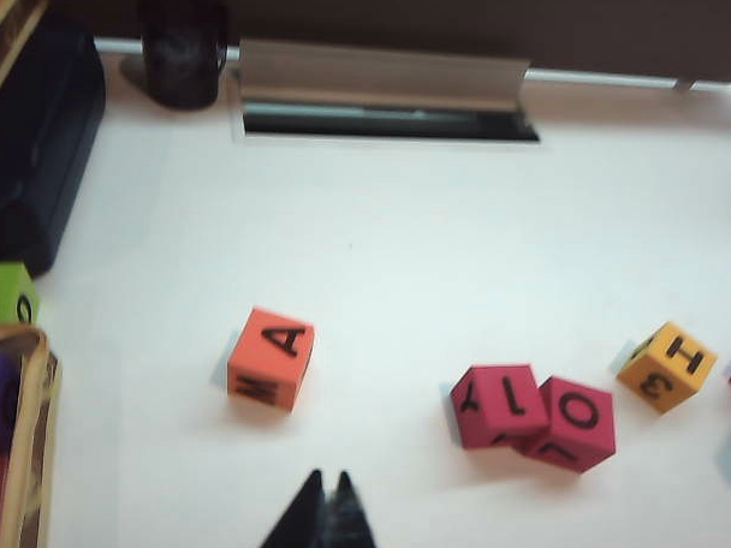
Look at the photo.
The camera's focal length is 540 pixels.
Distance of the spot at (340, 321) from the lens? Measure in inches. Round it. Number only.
19
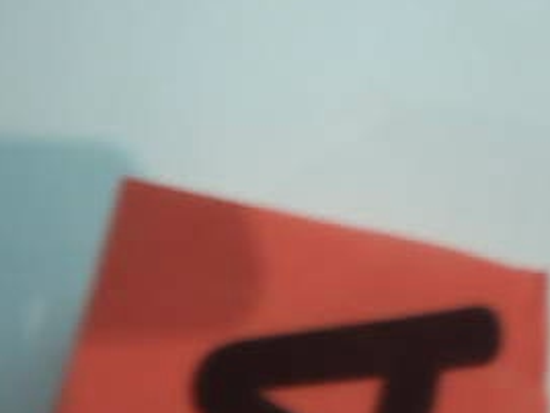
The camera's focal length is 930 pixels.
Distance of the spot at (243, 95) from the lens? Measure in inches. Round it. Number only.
6
